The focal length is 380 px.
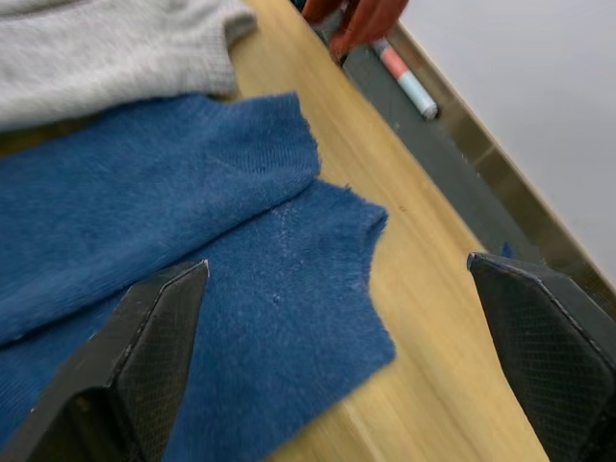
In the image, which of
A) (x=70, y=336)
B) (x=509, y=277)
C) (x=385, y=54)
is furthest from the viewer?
(x=385, y=54)

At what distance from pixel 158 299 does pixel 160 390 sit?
0.017m

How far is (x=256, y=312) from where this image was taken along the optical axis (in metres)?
0.140

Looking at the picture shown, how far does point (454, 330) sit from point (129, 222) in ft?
0.462

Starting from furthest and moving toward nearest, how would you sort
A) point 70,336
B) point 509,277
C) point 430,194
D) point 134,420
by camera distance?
point 430,194, point 70,336, point 509,277, point 134,420

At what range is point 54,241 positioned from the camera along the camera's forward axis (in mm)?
136

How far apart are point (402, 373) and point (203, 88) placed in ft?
0.514

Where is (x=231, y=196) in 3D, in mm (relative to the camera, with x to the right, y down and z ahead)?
(-32, -13, 155)

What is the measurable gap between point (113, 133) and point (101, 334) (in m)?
0.121

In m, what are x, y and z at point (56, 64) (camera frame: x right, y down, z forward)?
(-0.115, -0.075, 0.168)

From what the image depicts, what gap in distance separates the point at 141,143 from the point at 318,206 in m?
0.080

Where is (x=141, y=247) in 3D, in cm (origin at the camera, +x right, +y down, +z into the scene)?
(-6.1, 0.7, 13.6)

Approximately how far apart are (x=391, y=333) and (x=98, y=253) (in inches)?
4.61

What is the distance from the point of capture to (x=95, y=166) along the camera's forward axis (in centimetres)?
15.2

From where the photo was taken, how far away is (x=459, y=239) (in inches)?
7.24

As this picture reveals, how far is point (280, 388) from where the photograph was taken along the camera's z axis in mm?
133

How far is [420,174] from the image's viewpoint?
0.196 metres

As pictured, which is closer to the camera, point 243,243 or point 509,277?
point 509,277

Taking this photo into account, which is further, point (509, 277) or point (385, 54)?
point (385, 54)

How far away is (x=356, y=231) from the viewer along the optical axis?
164mm

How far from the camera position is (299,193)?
0.560 feet

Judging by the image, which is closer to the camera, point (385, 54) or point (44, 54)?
point (44, 54)

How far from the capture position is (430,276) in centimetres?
17.1
